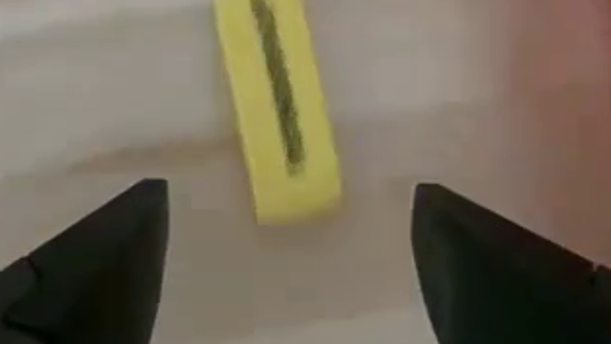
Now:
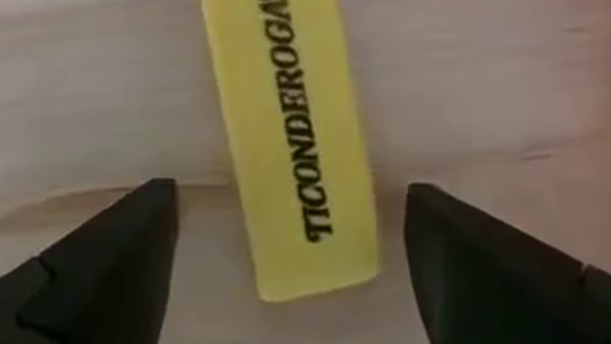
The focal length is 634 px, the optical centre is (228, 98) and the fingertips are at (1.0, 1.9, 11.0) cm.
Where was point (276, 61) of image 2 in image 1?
[266, 54]
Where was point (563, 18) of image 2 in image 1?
[456, 23]
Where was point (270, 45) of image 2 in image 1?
[261, 44]
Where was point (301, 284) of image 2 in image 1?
[286, 211]
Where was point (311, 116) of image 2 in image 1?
[290, 90]
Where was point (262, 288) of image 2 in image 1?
[259, 214]
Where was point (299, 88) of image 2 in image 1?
[282, 72]
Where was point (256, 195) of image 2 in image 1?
[253, 148]
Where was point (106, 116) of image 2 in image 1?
[148, 93]
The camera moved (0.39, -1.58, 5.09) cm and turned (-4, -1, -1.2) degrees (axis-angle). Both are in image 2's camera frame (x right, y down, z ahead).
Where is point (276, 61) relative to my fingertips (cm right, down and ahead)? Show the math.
Match in image 1: (266, 54)
Lens distortion: small
Corrected for the turn = (266, 54) rotated by (4, 1, 1.2) degrees = (279, 10)
Shift in y = 10 - 61 = -51 px
Pixels from centre = 10 - 98 = -88 px
Depth = (focal length · move down - pixels from centre · move ahead) / shift = (634 · (-1.58) - (-88) · 5.09) / (-51) = (-1001.72 - (-447.92)) / (-51) = -553.8 / (-51) = 10.9 cm
Right of the camera = (x - centre x) · depth / focal length = (276 - 228) · 10.9 / 634 = 0.8 cm
Down from the camera = (y - centre y) · depth / focal length = (61 - 98) · 10.9 / 634 = -0.6 cm
From the fingertips = (right, down, depth) - fingertips = (0.8, -0.6, 10.9) - (1.0, 1.9, 11.0) = (-0.2, -2.5, -0.1) cm
Is that point where the fingertips would close? no
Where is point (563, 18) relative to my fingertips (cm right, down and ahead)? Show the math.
Match in image 1: (456, 23)
Lens distortion: small
Corrected for the turn = (456, 23) rotated by (4, 1, 1.2) degrees = (473, -18)
Shift in x = 473 - 563 = -90 px
Pixels from centre = 473 - 228 = 245 px
Depth = (focal length · move right - pixels from centre · move ahead) / shift = (634 · 0.39 - 245 · 5.09) / (-90) = (247.26 - 1247.05) / (-90) = -999.79 / (-90) = 11.1 cm
Right of the camera = (x - centre x) · depth / focal length = (563 - 228) · 11.1 / 634 = 5.9 cm
Down from the camera = (y - centre y) · depth / focal length = (18 - 98) · 11.1 / 634 = -1.4 cm
From the fingertips = (right, down, depth) - fingertips = (5.9, -1.4, 11.1) - (1.0, 1.9, 11.0) = (4.9, -3.3, 0.1) cm
Is that point where the fingertips would close? no
